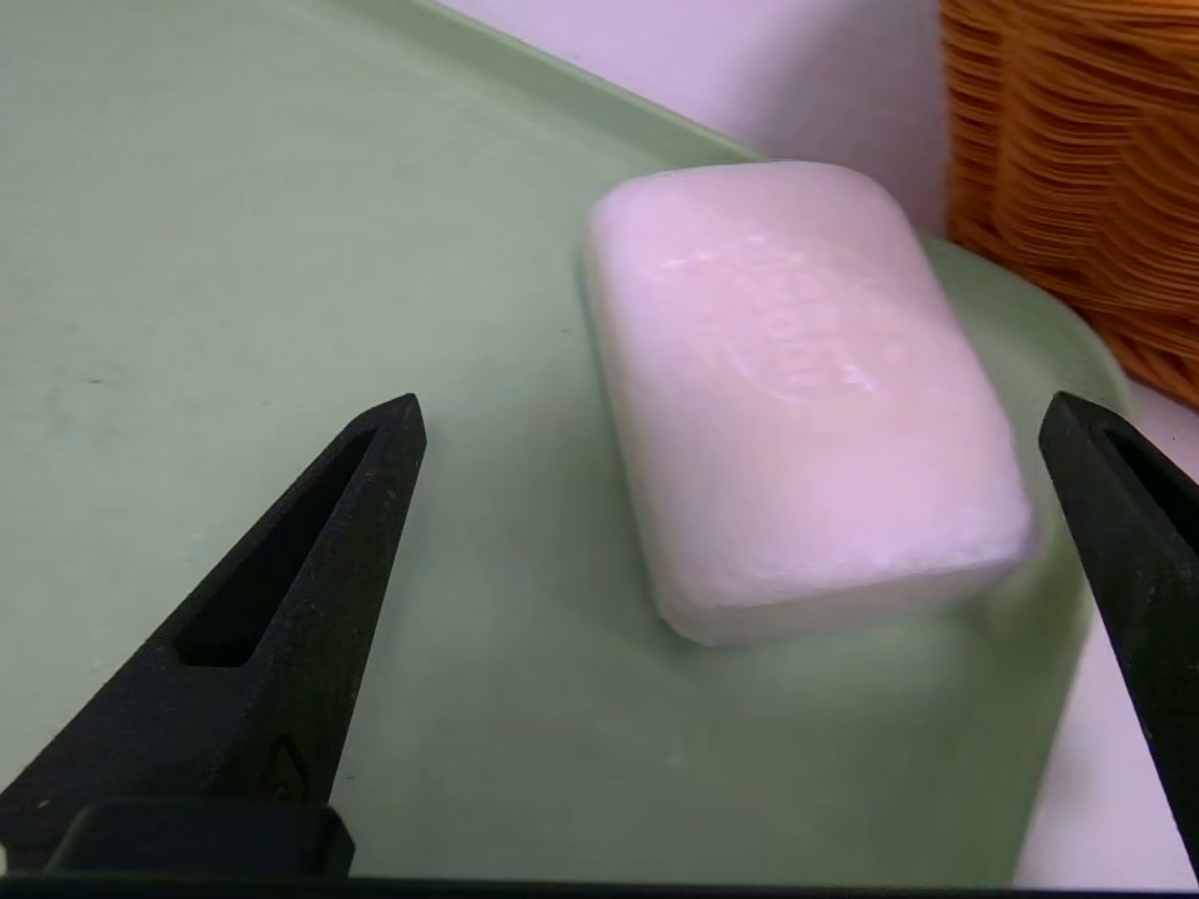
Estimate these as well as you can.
the block at pixel <792, 390> depth value (centimeters): 12.6
the block at pixel <792, 390> grip opening (centimeters): 6.0
